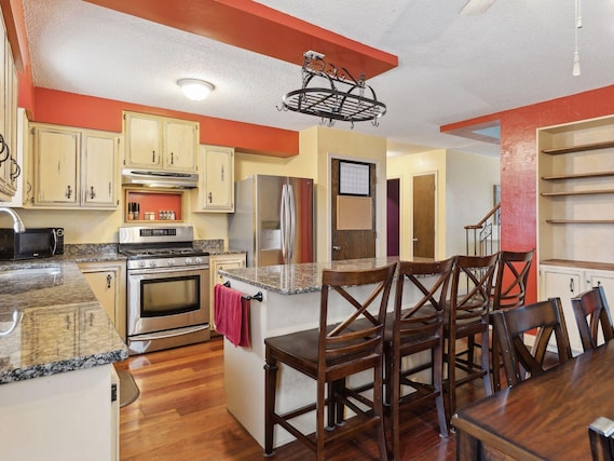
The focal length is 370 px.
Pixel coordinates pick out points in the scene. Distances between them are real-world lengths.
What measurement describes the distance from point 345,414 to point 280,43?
2.39 metres

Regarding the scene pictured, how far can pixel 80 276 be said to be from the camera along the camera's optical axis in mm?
2374

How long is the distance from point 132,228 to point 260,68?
227 centimetres

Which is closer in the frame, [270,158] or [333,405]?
[333,405]

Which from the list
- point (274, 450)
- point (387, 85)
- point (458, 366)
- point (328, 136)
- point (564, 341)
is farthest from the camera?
point (328, 136)

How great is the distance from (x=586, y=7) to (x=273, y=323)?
2.53 metres

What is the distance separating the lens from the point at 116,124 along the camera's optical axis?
12.5ft

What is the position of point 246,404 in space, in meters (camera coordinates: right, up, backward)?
(-0.36, -1.05, -2.25)

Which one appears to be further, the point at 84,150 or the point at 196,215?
the point at 196,215

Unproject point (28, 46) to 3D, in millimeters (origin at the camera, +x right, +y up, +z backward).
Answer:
(-1928, 1271, -2602)

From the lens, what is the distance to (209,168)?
170 inches

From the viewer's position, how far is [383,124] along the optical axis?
465 centimetres

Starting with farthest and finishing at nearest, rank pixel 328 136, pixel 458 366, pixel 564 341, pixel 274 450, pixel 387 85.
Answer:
pixel 328 136 > pixel 387 85 > pixel 458 366 > pixel 274 450 > pixel 564 341

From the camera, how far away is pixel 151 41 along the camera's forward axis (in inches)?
101

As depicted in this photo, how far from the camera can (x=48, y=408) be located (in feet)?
3.10

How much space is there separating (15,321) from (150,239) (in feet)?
9.63

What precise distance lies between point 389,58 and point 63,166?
3.12 m

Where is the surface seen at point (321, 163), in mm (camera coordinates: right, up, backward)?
(182, 861, -4759)

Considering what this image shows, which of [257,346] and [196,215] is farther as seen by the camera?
[196,215]

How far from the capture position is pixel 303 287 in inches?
76.2

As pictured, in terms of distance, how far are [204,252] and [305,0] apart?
2.75 metres

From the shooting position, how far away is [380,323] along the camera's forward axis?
5.85 feet

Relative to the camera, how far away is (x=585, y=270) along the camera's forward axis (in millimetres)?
3159
